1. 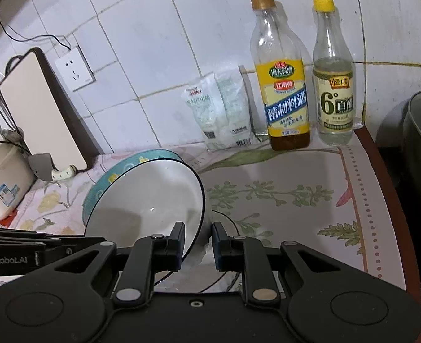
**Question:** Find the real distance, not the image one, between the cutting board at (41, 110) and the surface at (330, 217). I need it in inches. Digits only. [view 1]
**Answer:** 26.6

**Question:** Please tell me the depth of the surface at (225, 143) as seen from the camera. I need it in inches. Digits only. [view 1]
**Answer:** 16.7

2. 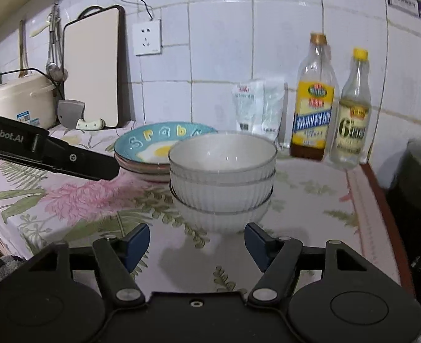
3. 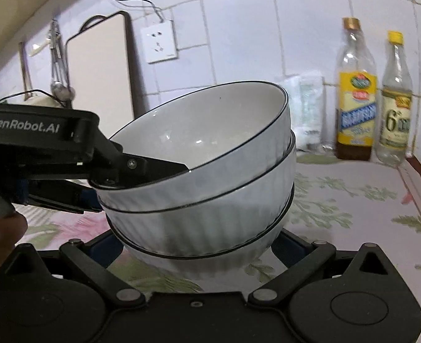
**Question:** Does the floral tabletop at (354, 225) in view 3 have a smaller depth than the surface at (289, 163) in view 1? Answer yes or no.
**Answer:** yes

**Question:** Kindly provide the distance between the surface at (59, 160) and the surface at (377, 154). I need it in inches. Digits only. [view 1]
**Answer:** 30.4

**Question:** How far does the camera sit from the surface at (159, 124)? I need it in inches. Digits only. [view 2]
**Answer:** 19.6

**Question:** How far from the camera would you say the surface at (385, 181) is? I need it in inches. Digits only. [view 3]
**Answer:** 11.8

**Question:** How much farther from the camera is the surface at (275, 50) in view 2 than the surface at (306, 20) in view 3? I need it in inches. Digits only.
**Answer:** 3.6

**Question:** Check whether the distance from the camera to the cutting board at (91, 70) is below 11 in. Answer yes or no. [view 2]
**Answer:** no

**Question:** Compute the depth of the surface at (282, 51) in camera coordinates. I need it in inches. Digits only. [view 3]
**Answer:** 15.6

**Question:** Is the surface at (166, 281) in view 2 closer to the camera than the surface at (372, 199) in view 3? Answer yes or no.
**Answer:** yes

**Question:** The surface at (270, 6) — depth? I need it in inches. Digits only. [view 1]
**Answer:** 10.2

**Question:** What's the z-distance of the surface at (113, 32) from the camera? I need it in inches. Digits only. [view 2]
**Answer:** 20.1

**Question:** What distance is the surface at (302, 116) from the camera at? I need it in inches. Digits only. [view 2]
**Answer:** 16.8

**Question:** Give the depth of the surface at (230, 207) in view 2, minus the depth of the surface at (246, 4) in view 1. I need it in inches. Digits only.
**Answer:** -3.0

